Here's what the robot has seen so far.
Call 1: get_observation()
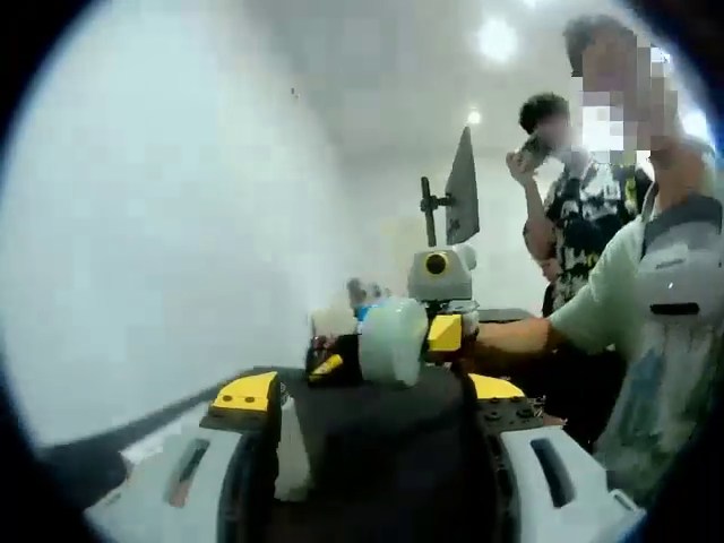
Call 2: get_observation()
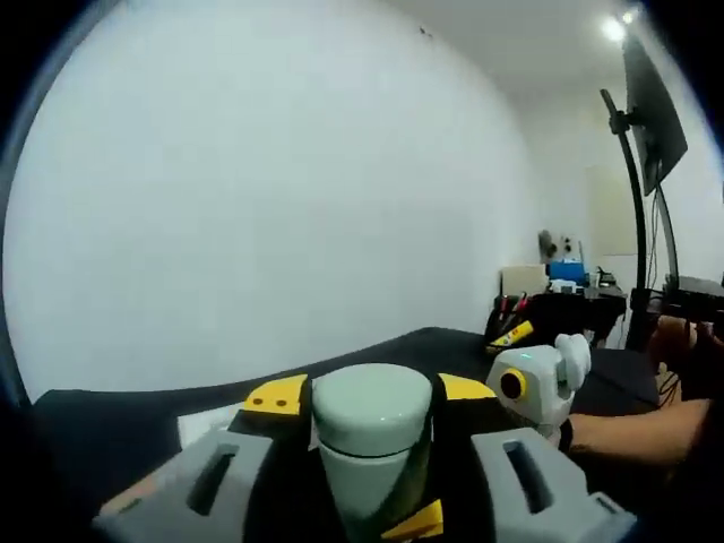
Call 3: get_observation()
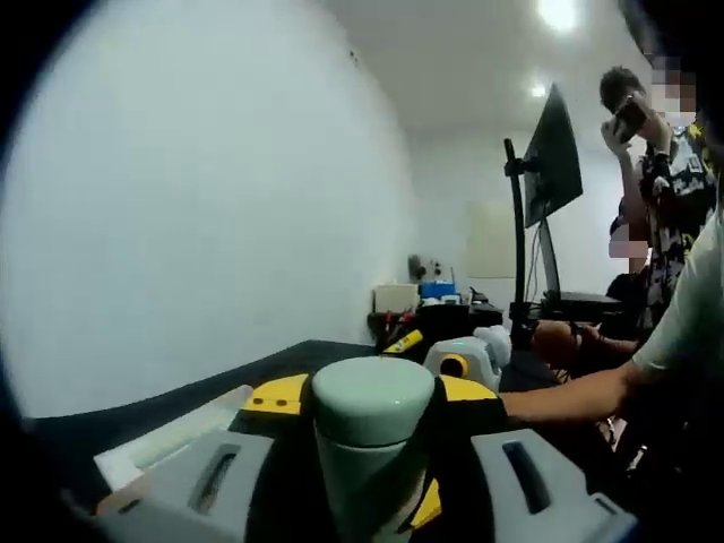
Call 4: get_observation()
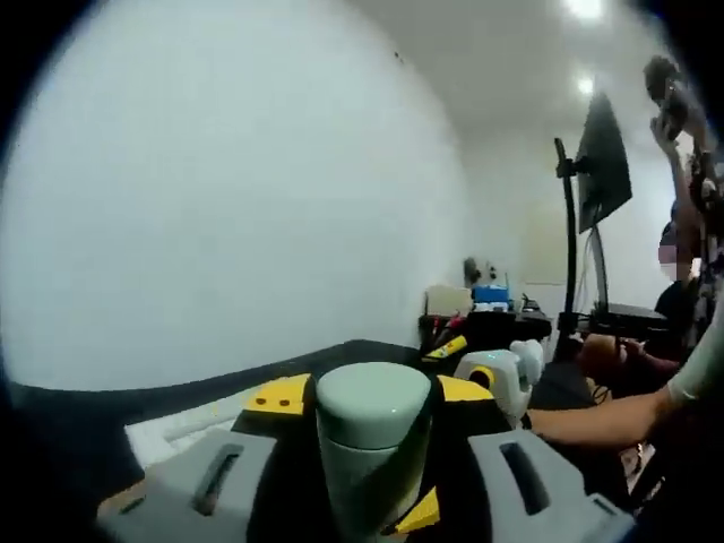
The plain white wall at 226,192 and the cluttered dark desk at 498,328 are 0.65 m apart.
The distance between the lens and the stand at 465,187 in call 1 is 0.67 m.
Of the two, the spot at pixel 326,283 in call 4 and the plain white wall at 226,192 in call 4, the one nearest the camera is the plain white wall at 226,192 in call 4.
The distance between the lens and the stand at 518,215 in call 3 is 0.70 m.
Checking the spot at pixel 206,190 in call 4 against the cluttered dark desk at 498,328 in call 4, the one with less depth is the spot at pixel 206,190 in call 4.
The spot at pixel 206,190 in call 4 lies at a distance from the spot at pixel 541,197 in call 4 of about 2.36 m.
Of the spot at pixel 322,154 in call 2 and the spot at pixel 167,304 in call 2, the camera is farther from the spot at pixel 322,154 in call 2.
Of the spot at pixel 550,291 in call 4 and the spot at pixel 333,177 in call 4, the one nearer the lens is the spot at pixel 333,177 in call 4.
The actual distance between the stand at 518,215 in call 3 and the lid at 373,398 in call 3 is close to 0.85 m.
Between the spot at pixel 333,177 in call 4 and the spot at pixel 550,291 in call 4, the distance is 2.07 m.
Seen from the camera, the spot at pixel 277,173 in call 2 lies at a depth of 0.48 m.
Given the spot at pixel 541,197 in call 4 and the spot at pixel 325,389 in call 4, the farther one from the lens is the spot at pixel 541,197 in call 4.
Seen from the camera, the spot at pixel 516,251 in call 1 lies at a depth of 2.22 m.
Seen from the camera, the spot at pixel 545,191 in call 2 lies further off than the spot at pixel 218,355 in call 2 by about 1.16 m.
